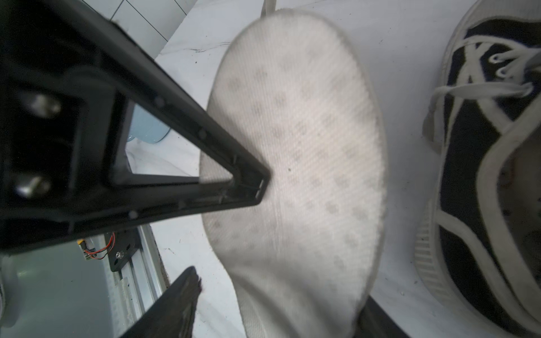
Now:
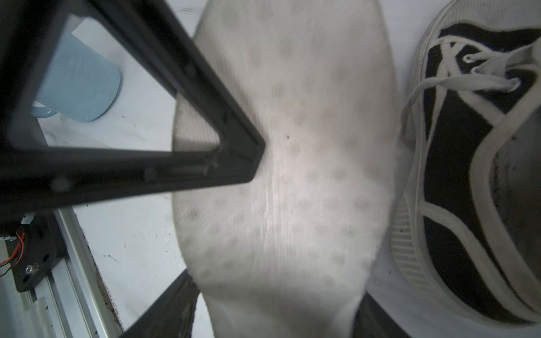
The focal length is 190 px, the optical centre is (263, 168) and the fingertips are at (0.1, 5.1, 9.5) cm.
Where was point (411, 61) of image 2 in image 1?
[439, 64]
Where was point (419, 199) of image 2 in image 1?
[437, 207]
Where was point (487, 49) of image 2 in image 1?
[519, 46]
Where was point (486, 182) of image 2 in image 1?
[493, 191]
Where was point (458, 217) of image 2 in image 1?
[468, 226]
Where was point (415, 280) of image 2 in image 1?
[436, 290]
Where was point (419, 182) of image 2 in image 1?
[438, 190]
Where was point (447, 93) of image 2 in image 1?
[463, 100]
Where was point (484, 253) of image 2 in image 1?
[491, 263]
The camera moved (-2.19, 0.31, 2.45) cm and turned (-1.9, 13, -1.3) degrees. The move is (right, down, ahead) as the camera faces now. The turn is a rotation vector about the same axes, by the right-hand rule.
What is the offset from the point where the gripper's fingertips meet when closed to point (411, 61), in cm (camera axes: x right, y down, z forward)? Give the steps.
In image 1: (439, 64)
Lens distortion: small
Corrected for the turn = (439, 64) rotated by (1.9, -13, 1.3) degrees = (376, 76)
Shift in x = 376 - 411 = -35 px
Pixels from centre = 376 - 263 = 113 px
Depth = (focal length × move right - pixels from centre × move ahead) / shift = (190 × (-2.19) - 113 × 2.45) / (-35) = (-416.1 - 276.85) / (-35) = -692.95 / (-35) = 19.8 cm
Right of the camera ≈ 15.6 cm
Down from the camera ≈ -10.5 cm
From the fingertips = (right, down, depth) - fingertips = (15.6, -10.5, 19.8) - (0.1, 5.1, 9.5) = (15.5, -15.6, 10.3) cm
Would closing now pinch that exact spot? no
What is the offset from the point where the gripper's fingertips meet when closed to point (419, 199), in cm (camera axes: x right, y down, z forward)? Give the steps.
In image 1: (437, 207)
Lens distortion: small
Corrected for the turn = (437, 207) rotated by (1.9, -13, 1.3) degrees = (369, 198)
Shift in x = 369 - 419 = -50 px
Pixels from centre = 369 - 263 = 106 px
Depth = (focal length × move right - pixels from centre × move ahead) / shift = (190 × (-2.19) - 106 × 2.45) / (-50) = (-416.1 - 259.7) / (-50) = -675.8 / (-50) = 13.5 cm
Right of the camera ≈ 11.2 cm
Down from the camera ≈ 2.1 cm
From the fingertips = (right, down, depth) - fingertips = (11.2, 2.1, 13.5) - (0.1, 5.1, 9.5) = (11.1, -3.0, 4.0) cm
Would closing now pinch that exact spot? no
